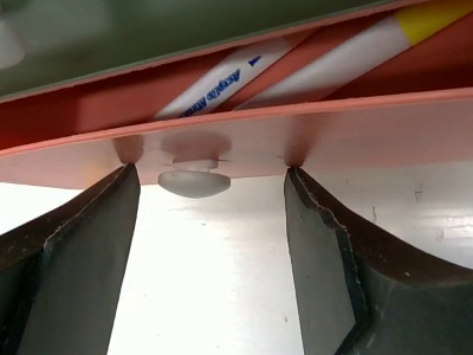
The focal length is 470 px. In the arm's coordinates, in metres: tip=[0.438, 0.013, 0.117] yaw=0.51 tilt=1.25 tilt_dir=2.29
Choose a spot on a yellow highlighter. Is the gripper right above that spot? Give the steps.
Yellow highlighter: at (354, 64)
Spot straight below the gripper: (210, 179)
Offset right in the image: about 0.049 m
Offset up in the image: about 0.029 m
Image right, in the arm's axes = (cos(yaw), sin(yaw)) = (cos(0.51), sin(0.51)) = (0.873, 0.488)
Image up, in the arm's axes = (-sin(yaw), cos(yaw)) = (-0.488, 0.873)
Move = offset right * image right + offset up * image up = 0.049 * (0.873, 0.488) + 0.029 * (-0.488, 0.873) = (0.029, 0.049) m
New position = tip + move = (0.438, 0.013) + (0.029, 0.049) = (0.467, 0.062) m
Distance to move = sqrt(0.029^2 + 0.049^2) = 0.057 m
Lined up (within 0.02 m)? 0.057 >= 0.02, so no
